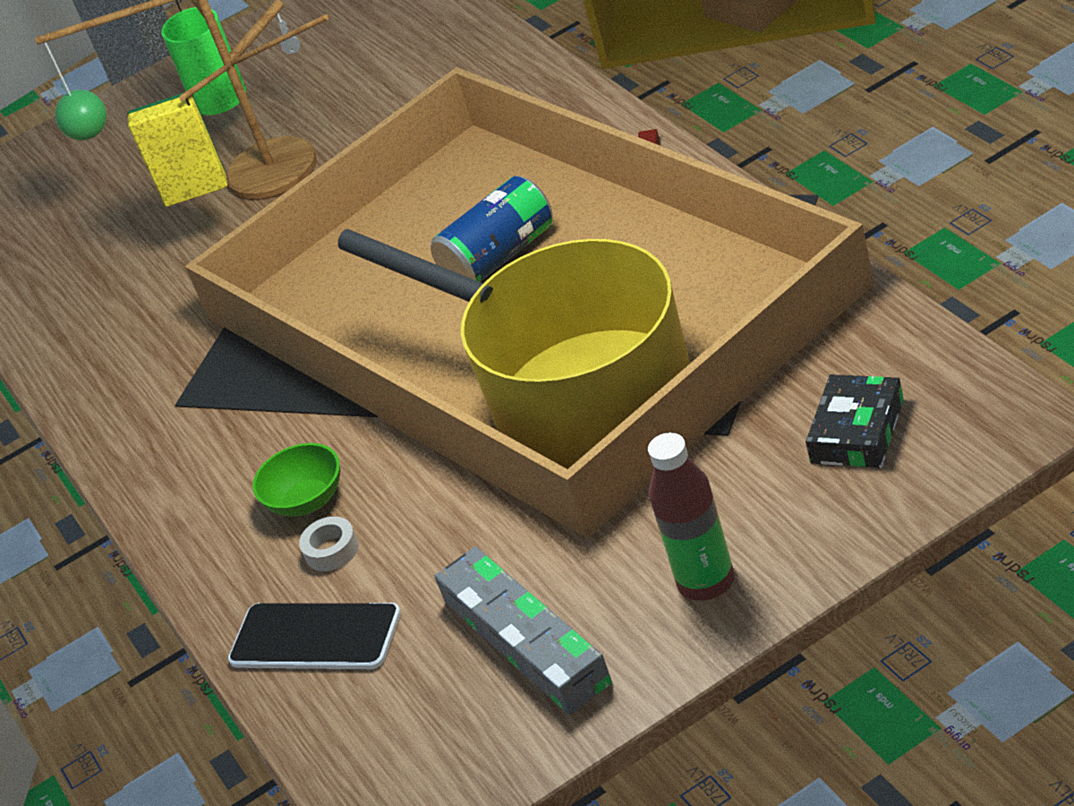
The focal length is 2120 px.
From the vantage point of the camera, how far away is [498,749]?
1736mm

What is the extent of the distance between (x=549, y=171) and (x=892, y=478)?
646 mm

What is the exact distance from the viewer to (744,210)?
2120 mm

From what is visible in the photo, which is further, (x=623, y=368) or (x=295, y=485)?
(x=295, y=485)

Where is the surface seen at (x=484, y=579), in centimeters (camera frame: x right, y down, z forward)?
(-4.5, 15.3, 183.2)

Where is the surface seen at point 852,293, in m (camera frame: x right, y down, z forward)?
(0.303, -0.105, 2.030)

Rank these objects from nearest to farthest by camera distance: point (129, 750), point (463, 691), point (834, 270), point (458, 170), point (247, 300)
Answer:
point (463, 691) → point (834, 270) → point (247, 300) → point (458, 170) → point (129, 750)

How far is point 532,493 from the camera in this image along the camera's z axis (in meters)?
1.920

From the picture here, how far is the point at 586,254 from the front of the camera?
2029mm

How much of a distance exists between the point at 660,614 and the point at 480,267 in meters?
0.514

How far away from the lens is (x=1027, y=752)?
2654 millimetres

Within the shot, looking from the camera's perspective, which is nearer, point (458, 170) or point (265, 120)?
point (458, 170)

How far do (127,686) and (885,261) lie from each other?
1.373m

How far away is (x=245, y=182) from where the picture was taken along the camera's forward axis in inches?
96.23

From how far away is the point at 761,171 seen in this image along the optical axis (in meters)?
3.697

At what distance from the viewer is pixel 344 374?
2.087 m

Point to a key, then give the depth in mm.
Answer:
[288,42], 2425 mm

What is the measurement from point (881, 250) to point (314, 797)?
1949 millimetres
